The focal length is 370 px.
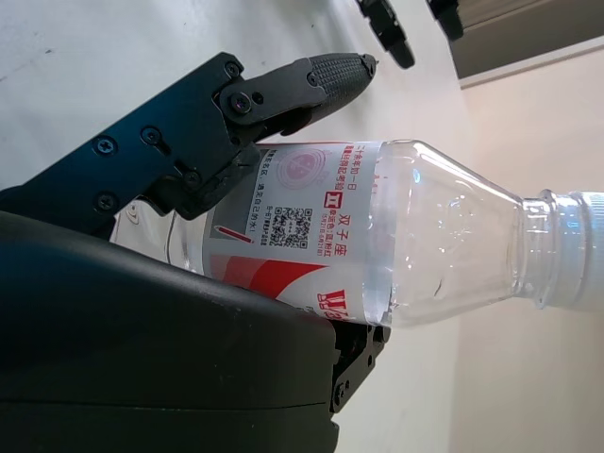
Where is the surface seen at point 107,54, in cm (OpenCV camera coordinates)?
(-9.2, -7.9, 16.7)

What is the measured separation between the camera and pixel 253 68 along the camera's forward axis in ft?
0.813

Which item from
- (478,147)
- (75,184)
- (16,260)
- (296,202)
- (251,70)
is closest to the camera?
(16,260)

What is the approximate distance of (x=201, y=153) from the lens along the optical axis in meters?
0.080

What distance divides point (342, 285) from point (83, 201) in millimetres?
57

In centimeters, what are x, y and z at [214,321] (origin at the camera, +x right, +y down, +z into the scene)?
(-1.6, 1.6, 6.4)

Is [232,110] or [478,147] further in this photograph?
[478,147]

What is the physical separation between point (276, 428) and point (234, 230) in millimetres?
48

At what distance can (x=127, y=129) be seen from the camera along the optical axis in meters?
0.073

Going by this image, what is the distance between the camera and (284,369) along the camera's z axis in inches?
2.97

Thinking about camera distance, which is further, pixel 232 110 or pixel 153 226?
pixel 153 226

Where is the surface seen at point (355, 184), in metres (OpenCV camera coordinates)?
(0.011, -0.010, 0.090)

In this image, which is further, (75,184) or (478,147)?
(478,147)

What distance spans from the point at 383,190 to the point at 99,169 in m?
0.060

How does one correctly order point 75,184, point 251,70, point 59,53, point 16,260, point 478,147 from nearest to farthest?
point 16,260, point 75,184, point 59,53, point 251,70, point 478,147

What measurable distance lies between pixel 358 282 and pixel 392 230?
0.015m

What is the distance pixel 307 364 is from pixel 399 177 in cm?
4.8

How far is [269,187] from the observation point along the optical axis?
3.84 inches

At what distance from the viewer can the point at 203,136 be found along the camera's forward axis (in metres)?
0.081

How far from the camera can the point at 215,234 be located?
3.96 inches

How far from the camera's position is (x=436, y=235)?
0.089 meters

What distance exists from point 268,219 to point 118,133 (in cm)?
3.9

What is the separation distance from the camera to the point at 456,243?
0.296 ft
